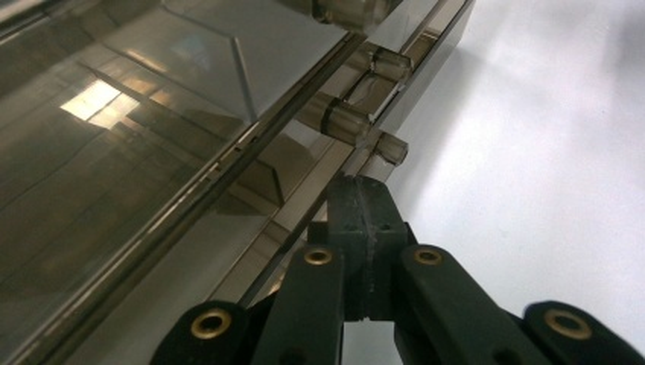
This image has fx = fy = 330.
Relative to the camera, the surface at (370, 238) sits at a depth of 2.7 inches.
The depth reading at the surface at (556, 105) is 6.5 inches.
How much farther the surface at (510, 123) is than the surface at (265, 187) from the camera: 3.3 inches.
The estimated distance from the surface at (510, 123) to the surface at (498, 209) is 2.0 inches.
